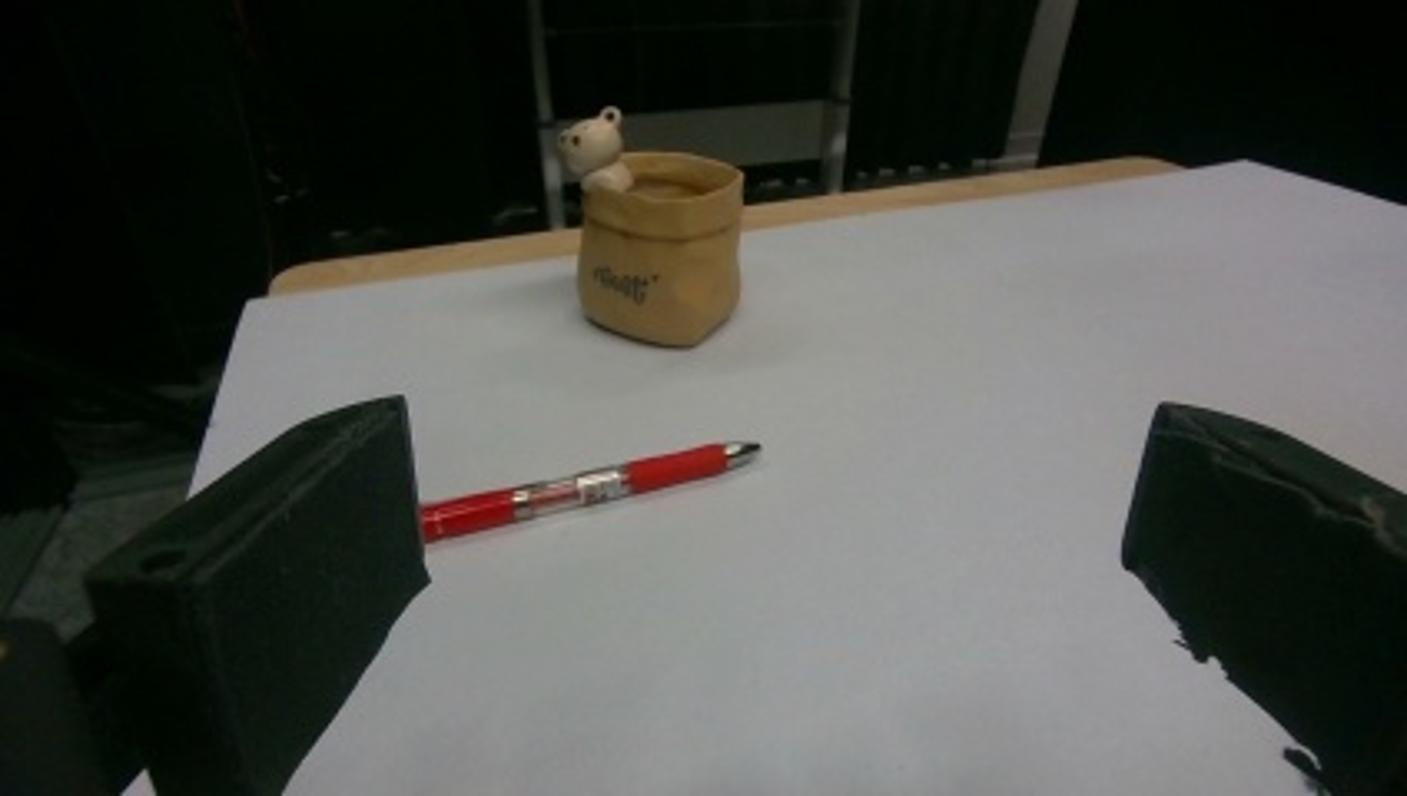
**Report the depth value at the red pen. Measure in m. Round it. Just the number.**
0.27

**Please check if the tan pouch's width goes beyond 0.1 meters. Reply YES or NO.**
NO.

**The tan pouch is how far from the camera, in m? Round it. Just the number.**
0.33

